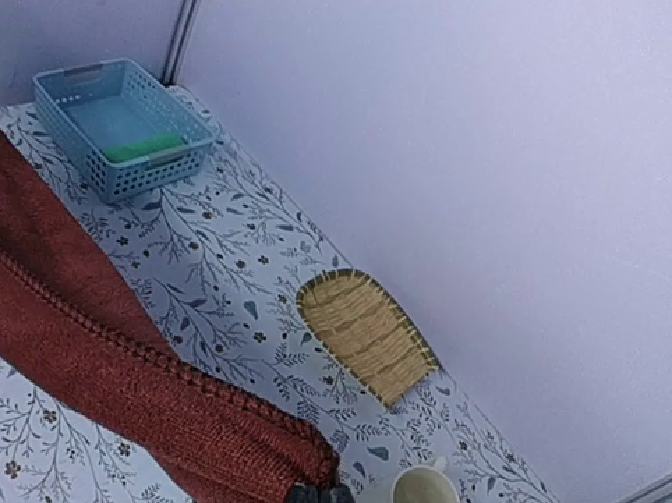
I want to know how far point (326,49) is from the camera. (Unit: cm) Round it.
Answer:
70 centimeters
For my depth test, please say which of point (418,195) and point (329,498) is the farther object.
Answer:
Point (418,195)
Depth estimate for point (453,114), please. (Unit: cm) Round it.
Answer:
60 centimeters
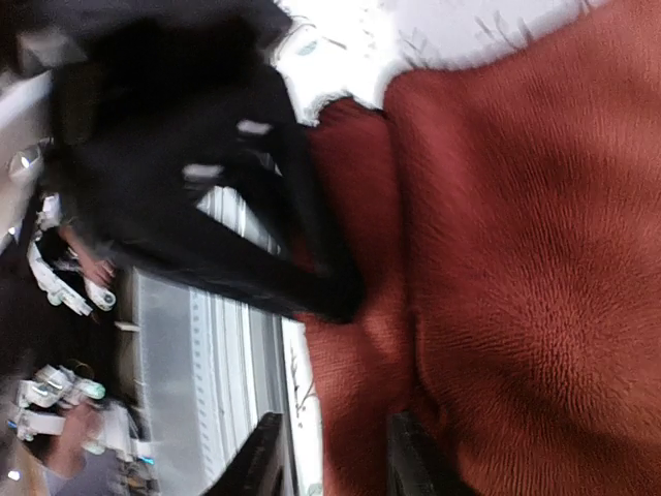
I want to know how far point (314,202) is from the camera. (Unit: cm) Round it.
Answer:
10 centimeters
For my depth test, please say which of point (123,382) and point (493,288) is the farther object.
Answer:
Point (123,382)
Depth estimate for point (207,93), please. (Unit: cm) Round it.
Answer:
8 centimeters
